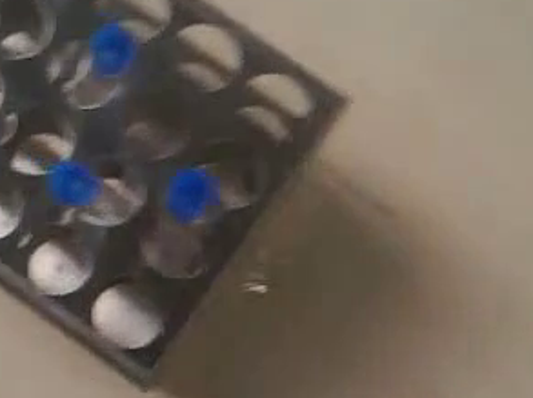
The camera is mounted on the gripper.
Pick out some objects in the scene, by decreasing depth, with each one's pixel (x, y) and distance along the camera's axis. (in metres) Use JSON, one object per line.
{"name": "blue capped tube", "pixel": [110, 57], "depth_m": 0.246}
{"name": "blue capped tube", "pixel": [191, 197], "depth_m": 0.235}
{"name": "blue capped tube", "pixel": [71, 184], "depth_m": 0.232}

